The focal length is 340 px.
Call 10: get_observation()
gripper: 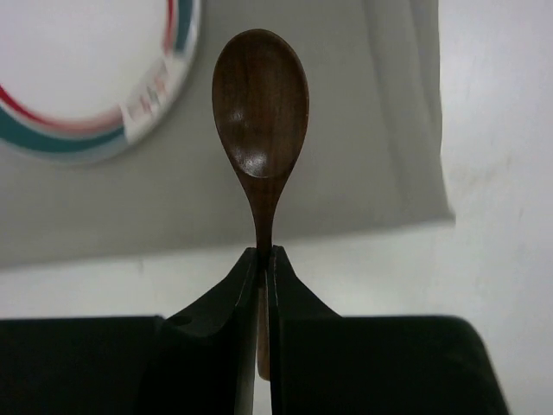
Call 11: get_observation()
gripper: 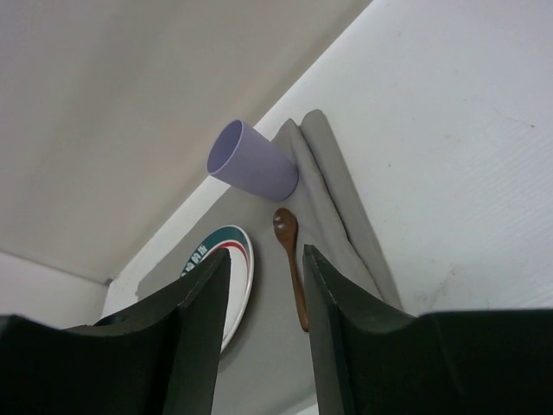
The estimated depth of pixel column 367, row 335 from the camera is 0.041 meters.
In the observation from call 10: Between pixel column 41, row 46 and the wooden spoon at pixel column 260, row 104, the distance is 0.217 meters.
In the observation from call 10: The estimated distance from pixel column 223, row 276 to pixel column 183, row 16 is 0.180 meters.
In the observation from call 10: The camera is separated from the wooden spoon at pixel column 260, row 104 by 0.125 meters.
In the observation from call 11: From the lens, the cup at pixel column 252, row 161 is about 0.398 meters away.
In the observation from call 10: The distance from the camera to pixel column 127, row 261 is 0.267 meters.
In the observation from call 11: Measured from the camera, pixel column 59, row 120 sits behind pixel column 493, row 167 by 0.362 meters.
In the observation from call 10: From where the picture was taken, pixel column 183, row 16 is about 0.215 meters away.
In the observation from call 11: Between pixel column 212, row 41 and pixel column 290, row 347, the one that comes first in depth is pixel column 290, row 347.
